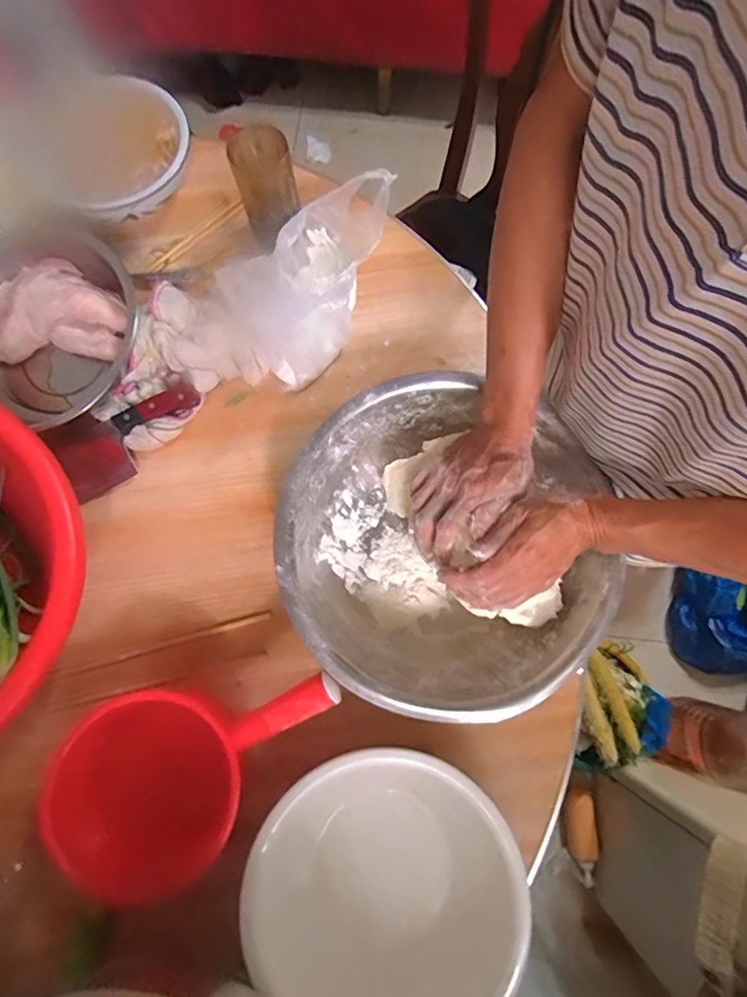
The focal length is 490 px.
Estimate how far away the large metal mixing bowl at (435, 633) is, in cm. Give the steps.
Opposite edges: (274, 559), (624, 561)
True size ≈ 40.8 cm
Apparent size = sqrt((624 - 274)^2 + (561 - 559)^2) = 350 px
Depth = focal length * true size / apparent size = 490 * 40.8 / 350 = 57.1 cm
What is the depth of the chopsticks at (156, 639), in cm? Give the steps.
Opposite edges: (68, 641), (277, 612)
True size ≈ 25.7 cm
Apparent size = sqrt((277 - 68)^2 + (641 - 612)^2) = 211 px
Depth = focal length * true size / apparent size = 490 * 25.7 / 211 = 59.7 cm
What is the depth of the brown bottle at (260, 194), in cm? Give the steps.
Opposite edges: (234, 129), (273, 248)
True size ≈ 16.7 cm
Apparent size = sqrt((273 - 234)^2 + (248 - 129)^2) = 125 px
Depth = focal length * true size / apparent size = 490 * 16.7 / 125 = 65.5 cm
